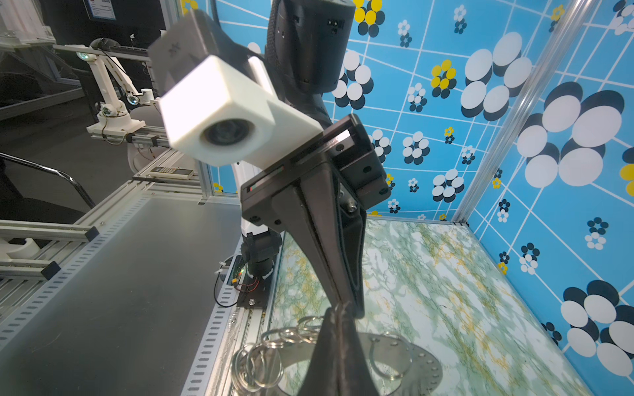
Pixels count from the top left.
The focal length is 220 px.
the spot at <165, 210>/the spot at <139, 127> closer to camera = the spot at <165, 210>
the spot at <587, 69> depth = 22 inches
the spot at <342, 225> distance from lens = 6 inches
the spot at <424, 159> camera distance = 32 inches
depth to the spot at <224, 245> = 25 inches
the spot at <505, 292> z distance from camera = 27 inches
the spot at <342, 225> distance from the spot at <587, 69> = 32 inches
